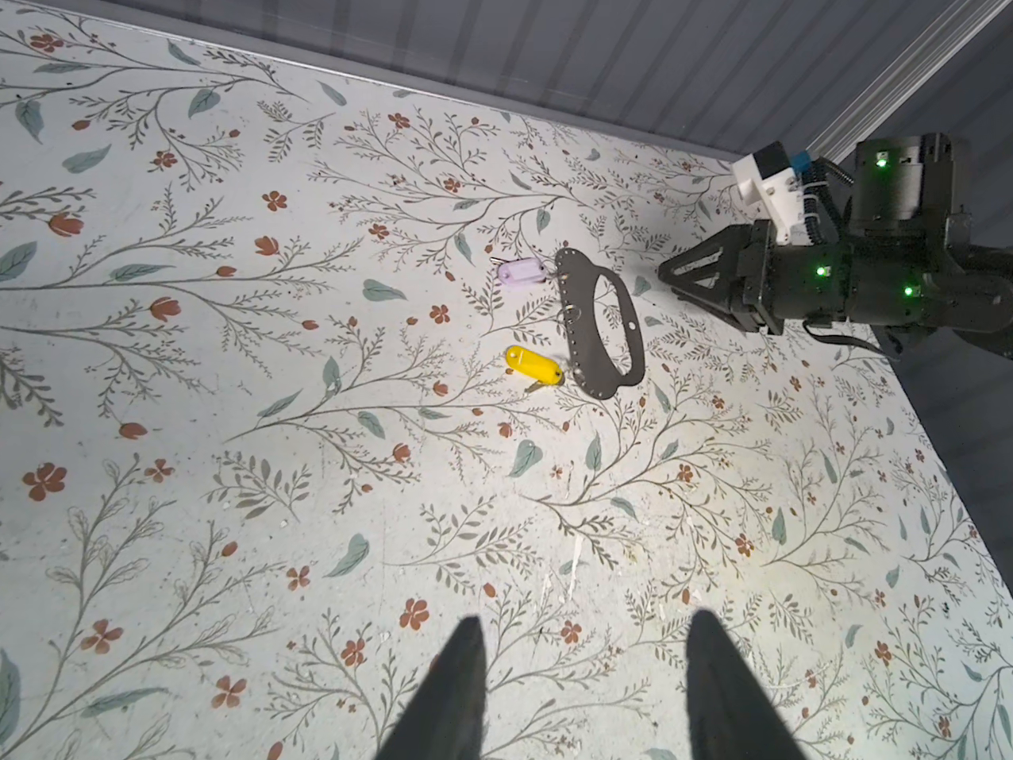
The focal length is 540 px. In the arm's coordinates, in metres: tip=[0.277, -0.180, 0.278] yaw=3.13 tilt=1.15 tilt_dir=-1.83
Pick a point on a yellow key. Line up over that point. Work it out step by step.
Yellow key: at (533, 363)
Where the gripper would land: (356, 708)
Gap right in the picture: about 0.087 m
Gap up in the picture: about 0.224 m
Picture right, in the arm's axes = (cos(yaw), sin(yaw)) = (cos(3.13), sin(3.13)) = (-1.000, 0.012)
Picture up, in the arm's axes = (-sin(yaw), cos(yaw)) = (-0.012, -1.000)
Move = gap right * picture right + gap up * picture up = 0.087 * (-1.000, 0.012) + 0.224 * (-0.012, -1.000) = (-0.090, -0.223) m
New position = tip + move = (0.277, -0.180) + (-0.090, -0.223) = (0.187, -0.403) m
Distance to move = sqrt((-0.090)^2 + (-0.223)^2) = 0.240 m
Lined up to begin with (within 0.02 m)? 0.240 >= 0.02, so no
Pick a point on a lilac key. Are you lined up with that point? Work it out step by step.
Lilac key: at (521, 271)
Where the gripper would land: (356, 708)
Gap right in the picture: about 0.068 m
Gap up in the picture: about 0.307 m
Picture right, in the arm's axes = (cos(yaw), sin(yaw)) = (cos(3.13), sin(3.13)) = (-1.000, 0.012)
Picture up, in the arm's axes = (-sin(yaw), cos(yaw)) = (-0.012, -1.000)
Move = gap right * picture right + gap up * picture up = 0.068 * (-1.000, 0.012) + 0.307 * (-0.012, -1.000) = (-0.072, -0.306) m
New position = tip + move = (0.277, -0.180) + (-0.072, -0.306) = (0.205, -0.486) m
Distance to move = sqrt((-0.072)^2 + (-0.306)^2) = 0.314 m
Lined up (within 0.02 m)? 0.314 >= 0.02, so no
